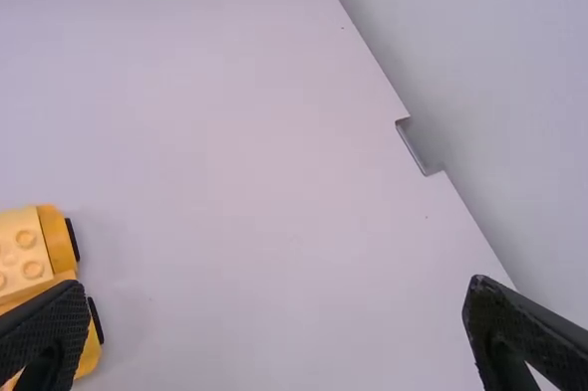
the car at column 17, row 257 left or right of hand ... left
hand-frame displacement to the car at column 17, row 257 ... left: 5.0 inches, down: 2.2 inches and forward: 3.1 inches
